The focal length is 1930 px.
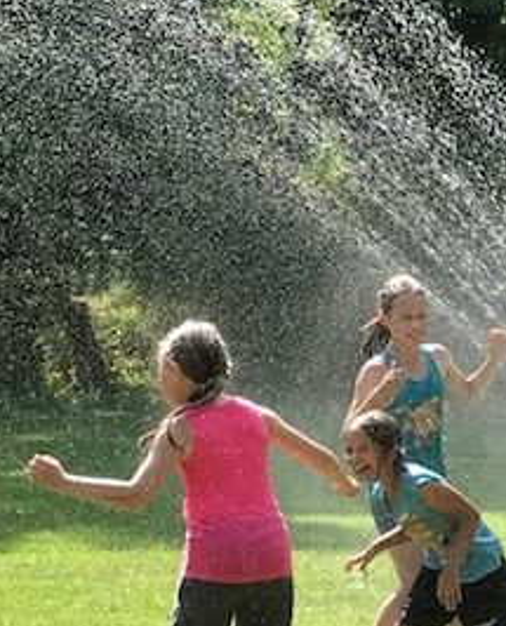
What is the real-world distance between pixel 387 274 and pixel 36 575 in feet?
37.6

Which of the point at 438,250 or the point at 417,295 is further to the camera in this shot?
the point at 438,250

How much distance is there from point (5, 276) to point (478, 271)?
17.4 ft

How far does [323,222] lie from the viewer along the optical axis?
21.7m

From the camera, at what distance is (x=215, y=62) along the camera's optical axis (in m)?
21.0

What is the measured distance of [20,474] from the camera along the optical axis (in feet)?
47.6

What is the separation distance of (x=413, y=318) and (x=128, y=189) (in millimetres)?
15160

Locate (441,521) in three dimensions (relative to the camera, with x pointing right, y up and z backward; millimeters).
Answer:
(603, -667, -6169)

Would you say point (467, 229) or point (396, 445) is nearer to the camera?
point (396, 445)

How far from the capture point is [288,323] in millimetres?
21231

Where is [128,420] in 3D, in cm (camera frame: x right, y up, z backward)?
(-124, -106, -1924)

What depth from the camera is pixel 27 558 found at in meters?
10.6

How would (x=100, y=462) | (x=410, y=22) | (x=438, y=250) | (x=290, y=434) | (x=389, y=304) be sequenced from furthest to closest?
(x=410, y=22) > (x=438, y=250) > (x=100, y=462) > (x=389, y=304) > (x=290, y=434)

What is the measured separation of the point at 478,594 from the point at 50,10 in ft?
47.0

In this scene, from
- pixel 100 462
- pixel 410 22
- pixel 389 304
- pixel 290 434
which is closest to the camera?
pixel 290 434

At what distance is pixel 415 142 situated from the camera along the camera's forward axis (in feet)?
71.8

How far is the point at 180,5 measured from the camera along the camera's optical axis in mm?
19641

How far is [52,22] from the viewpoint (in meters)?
20.0

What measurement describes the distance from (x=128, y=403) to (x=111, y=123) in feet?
10.5

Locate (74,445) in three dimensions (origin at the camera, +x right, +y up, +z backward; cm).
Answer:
(-154, -115, -1670)

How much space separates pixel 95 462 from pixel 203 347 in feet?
32.7

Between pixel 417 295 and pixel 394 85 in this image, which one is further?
pixel 394 85

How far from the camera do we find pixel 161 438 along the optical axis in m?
5.46
